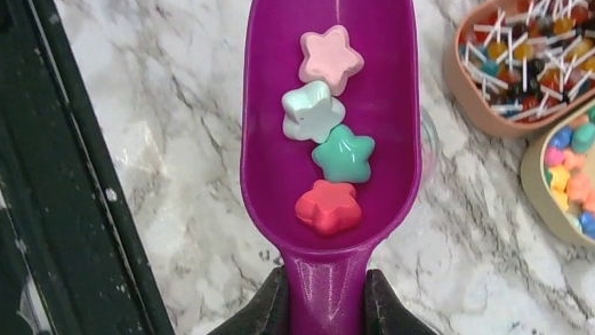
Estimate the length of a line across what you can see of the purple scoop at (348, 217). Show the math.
Actual span ≈ 4.6 cm
Edges: (251, 217), (403, 217)
Span in pixels = 403 - 251 = 152 px
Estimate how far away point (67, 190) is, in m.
0.34
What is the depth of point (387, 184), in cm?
15.2
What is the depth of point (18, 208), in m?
0.34
